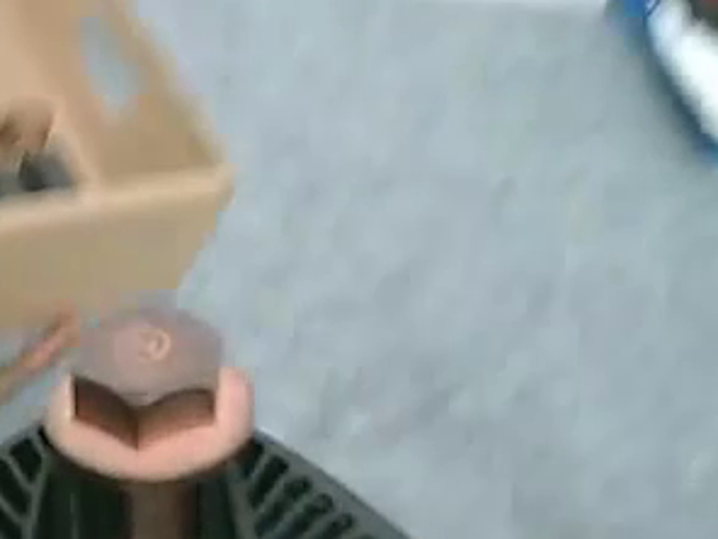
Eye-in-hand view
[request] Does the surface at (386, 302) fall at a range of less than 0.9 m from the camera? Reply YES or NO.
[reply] YES
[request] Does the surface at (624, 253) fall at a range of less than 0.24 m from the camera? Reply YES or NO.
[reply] NO
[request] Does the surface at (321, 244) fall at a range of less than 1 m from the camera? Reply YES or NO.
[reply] YES
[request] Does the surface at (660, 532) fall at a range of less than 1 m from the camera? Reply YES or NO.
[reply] YES
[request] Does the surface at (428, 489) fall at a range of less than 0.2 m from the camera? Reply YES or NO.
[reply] NO
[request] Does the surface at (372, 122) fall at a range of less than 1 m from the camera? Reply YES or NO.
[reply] YES
